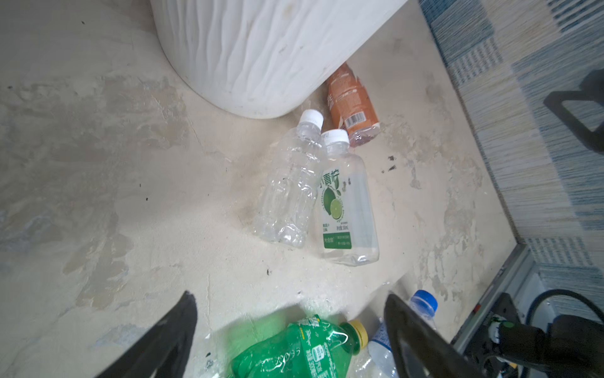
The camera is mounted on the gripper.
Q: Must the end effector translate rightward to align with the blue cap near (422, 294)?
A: yes
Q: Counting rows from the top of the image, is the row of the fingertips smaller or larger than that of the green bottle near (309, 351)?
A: The row number is smaller for the fingertips.
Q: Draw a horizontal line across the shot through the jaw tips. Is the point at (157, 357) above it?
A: No.
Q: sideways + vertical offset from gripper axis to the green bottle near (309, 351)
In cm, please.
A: You'd move 2.1 cm right and 15.0 cm down.
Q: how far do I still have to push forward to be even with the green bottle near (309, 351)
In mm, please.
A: 58 mm from the fingertips.
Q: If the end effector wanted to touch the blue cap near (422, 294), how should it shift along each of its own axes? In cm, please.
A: You'd move 19.3 cm right, 18.3 cm down and 14.0 cm forward.
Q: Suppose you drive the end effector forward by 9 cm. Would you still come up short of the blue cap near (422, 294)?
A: yes
